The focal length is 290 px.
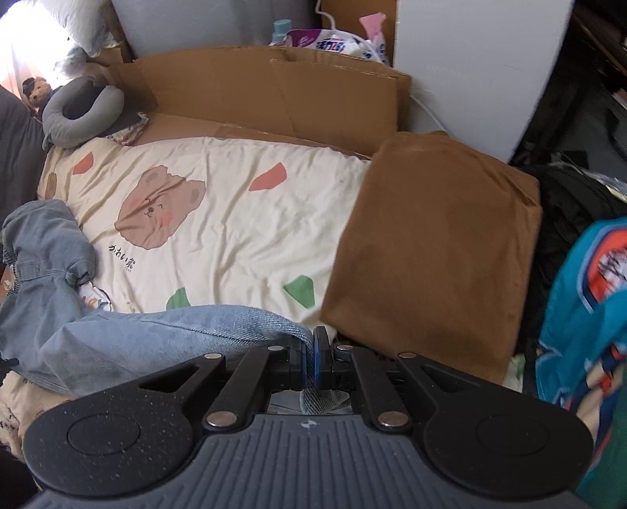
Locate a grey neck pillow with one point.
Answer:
(78, 114)

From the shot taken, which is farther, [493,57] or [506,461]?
[493,57]

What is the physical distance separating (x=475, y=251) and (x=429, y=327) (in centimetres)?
11.4

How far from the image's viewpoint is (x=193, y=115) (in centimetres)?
69.2

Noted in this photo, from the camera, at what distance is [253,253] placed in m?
0.471

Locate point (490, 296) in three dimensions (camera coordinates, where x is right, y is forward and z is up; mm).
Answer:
(228, 308, -42)

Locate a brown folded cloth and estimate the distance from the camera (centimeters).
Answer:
(435, 266), 32.2 centimeters

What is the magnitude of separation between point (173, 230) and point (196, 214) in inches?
2.24

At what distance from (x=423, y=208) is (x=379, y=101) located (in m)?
0.194

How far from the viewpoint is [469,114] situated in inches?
13.84

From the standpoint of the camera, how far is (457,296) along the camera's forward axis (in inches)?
12.27

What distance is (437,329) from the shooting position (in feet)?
1.027

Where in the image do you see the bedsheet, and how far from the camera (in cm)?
[235,219], 50.4 cm

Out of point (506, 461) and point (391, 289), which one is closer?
point (506, 461)

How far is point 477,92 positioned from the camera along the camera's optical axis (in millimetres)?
311

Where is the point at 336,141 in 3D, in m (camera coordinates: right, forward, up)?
(0.056, 0.542, 0.246)

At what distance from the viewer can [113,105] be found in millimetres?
603

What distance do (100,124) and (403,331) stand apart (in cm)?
91.1

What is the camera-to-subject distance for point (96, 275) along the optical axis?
484mm

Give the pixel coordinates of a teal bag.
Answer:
(588, 313)
